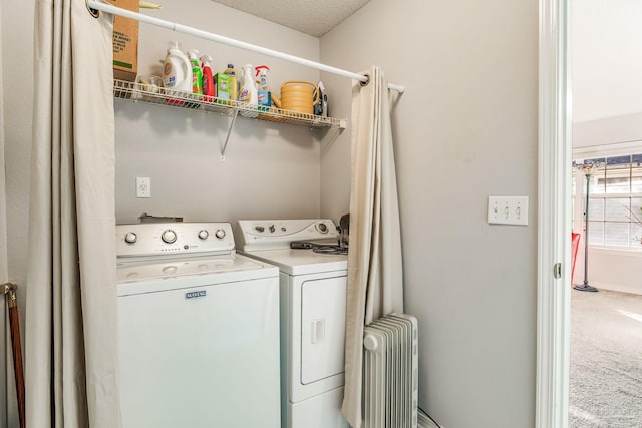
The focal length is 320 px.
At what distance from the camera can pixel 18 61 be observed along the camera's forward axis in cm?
144

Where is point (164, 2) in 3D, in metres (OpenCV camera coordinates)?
(-0.93, -1.25, 1.93)

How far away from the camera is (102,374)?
1.04 m

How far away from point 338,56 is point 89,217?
1954 mm

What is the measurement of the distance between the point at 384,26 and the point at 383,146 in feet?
2.73

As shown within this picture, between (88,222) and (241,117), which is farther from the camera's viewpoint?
(241,117)

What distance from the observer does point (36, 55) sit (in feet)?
3.28

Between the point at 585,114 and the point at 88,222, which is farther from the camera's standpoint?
the point at 585,114

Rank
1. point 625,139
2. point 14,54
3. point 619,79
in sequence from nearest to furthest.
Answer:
1. point 14,54
2. point 619,79
3. point 625,139

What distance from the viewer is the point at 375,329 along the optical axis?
1532mm

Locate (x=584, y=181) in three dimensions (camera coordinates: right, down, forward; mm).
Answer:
(4144, -505, 5113)

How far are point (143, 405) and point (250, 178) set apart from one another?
1.44 meters

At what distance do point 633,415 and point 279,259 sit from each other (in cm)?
229

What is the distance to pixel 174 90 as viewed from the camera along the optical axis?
1634 mm

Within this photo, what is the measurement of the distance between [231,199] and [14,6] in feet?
4.40

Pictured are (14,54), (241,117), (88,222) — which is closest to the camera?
(88,222)

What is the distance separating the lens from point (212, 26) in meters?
2.08

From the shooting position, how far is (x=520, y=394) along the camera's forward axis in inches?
52.4

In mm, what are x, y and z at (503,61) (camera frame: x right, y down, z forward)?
(780, -653, 1393)

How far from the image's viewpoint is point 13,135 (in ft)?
4.65

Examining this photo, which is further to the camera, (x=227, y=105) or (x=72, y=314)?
(x=227, y=105)

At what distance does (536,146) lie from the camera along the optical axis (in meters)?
1.28

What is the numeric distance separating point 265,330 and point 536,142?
1.36 meters
